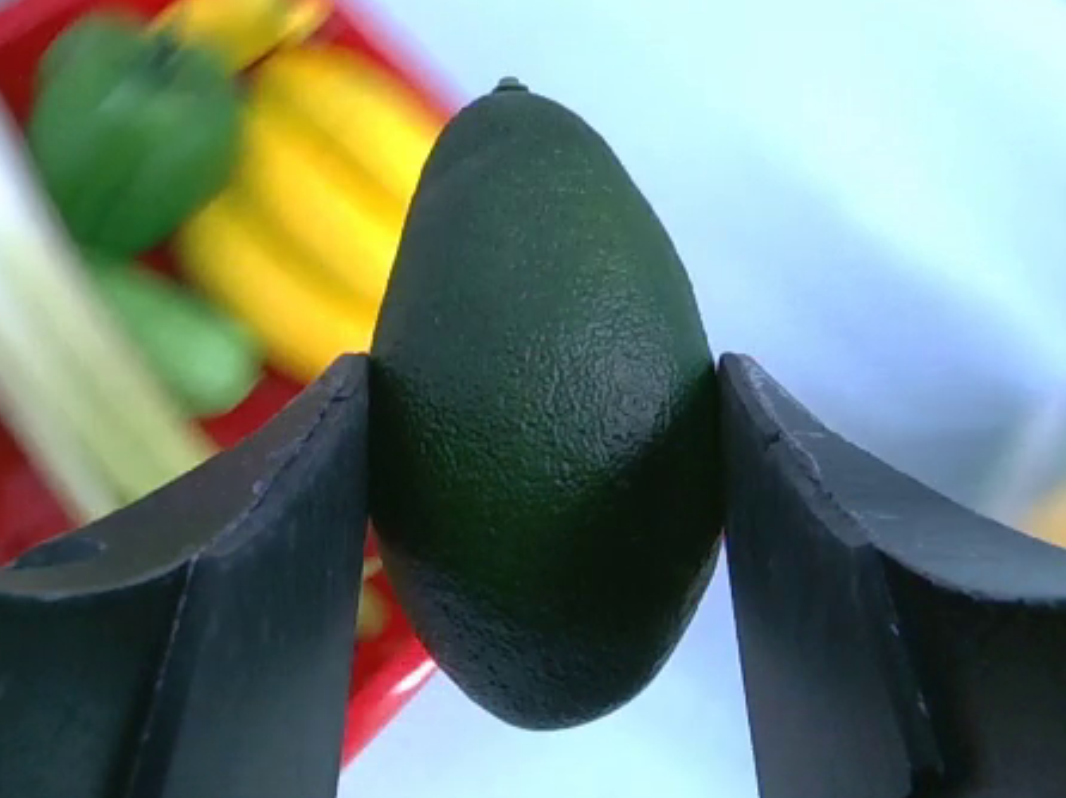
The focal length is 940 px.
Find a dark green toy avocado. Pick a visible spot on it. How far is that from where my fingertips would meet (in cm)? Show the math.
Where the fingertips would meet: at (550, 379), depth ≈ 14.9 cm
Dark green toy avocado: at (546, 404), depth ≈ 12.1 cm
Forward = object depth − fingertip depth = 12.1 − 14.9 = -2.8 cm
Right of the fingertips ≈ 0.0 cm
Down from the fingertips ≈ 0.0 cm
Straight-line distance = √(forward² + right² + down²) = √((-2.8)² + 0.0² + 0.0²) = 2.8 cm
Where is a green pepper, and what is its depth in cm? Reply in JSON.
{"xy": [137, 130], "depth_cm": 32.8}
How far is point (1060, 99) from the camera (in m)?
0.550
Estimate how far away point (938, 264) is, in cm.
49.5
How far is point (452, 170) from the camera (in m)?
0.147
